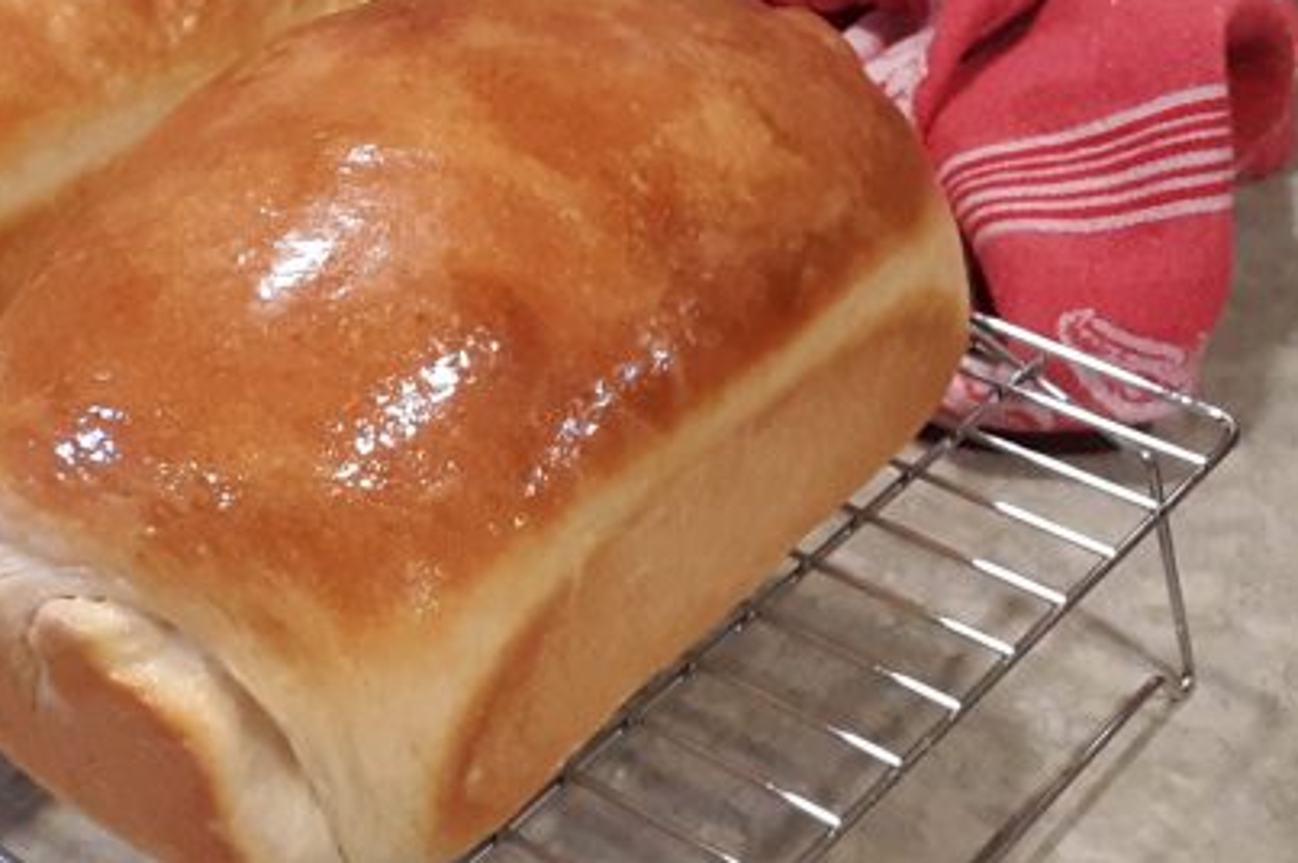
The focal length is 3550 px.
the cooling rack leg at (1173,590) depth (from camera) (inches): 28.9
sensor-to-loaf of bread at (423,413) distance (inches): 23.5
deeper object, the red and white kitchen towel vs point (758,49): red and white kitchen towel
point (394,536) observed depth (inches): 23.2
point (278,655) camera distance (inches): 23.1
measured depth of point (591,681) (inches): 25.0
